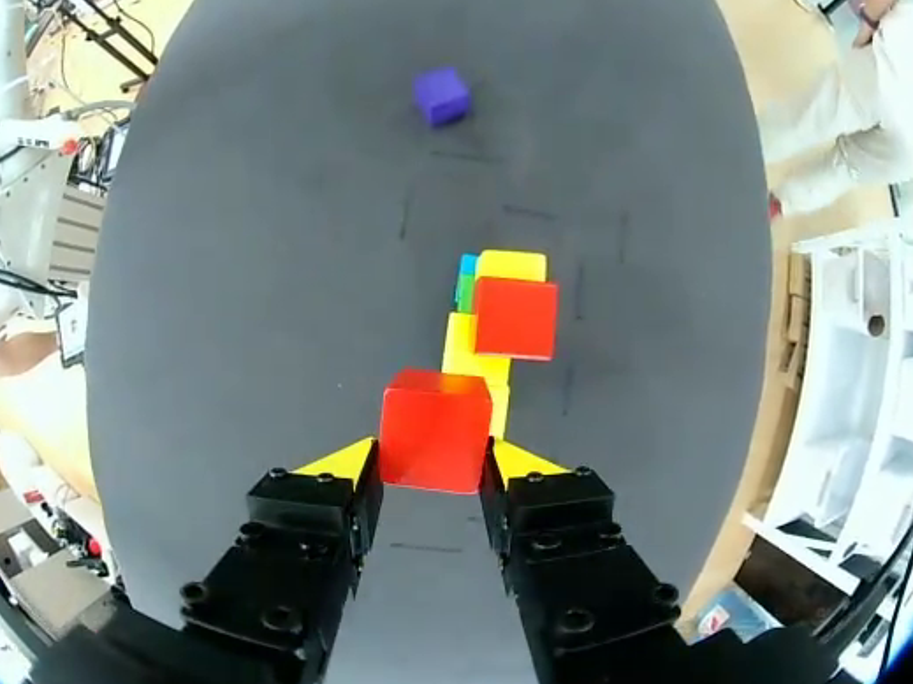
In image terms, the vertical direction the yellow cube seen at (496,262) must move to reach the purple cube seen at (442,95) is up.
Along the image's vertical axis, the purple cube seen at (442,95) is displaced from the placed red cube seen at (516,310) in this direction: up.
the placed red cube seen at (516,310) is the destination; in depth from the camera, the purple cube seen at (442,95) goes closer
